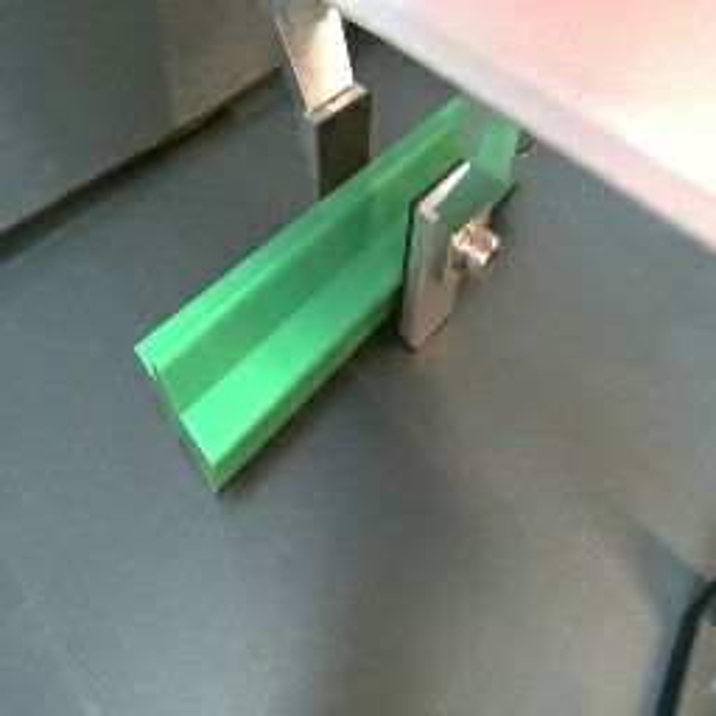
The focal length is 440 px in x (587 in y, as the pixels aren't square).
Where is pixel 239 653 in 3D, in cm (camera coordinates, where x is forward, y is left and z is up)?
(9.8, 2.5, -4.9)

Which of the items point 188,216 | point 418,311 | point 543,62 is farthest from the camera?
point 188,216

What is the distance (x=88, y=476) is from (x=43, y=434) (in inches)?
0.72

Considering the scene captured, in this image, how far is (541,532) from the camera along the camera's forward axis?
4.45 inches

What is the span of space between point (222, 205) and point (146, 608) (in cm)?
11.0

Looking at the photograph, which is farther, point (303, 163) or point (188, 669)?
point (303, 163)

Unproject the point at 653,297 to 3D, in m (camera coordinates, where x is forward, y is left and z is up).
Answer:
(0.154, -0.107, 0.017)

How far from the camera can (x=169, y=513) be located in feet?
0.367

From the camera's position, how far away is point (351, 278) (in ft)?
0.456

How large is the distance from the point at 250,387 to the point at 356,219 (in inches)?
2.03

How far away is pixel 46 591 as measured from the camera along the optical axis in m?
0.102

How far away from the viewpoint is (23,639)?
9.8 centimetres

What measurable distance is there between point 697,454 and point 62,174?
217mm

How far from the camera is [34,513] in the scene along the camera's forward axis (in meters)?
0.111

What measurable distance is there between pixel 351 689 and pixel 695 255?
0.170m

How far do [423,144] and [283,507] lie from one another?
0.341 ft

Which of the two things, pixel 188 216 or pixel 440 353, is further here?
pixel 188 216

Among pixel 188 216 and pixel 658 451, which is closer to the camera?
pixel 658 451

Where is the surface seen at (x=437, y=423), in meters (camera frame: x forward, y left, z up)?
(0.127, -0.026, -0.014)

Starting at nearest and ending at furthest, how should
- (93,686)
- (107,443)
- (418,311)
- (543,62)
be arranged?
1. (543,62)
2. (93,686)
3. (107,443)
4. (418,311)

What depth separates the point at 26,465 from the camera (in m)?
0.116

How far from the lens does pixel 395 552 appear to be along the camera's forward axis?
10.9cm

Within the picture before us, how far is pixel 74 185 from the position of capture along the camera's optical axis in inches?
6.16
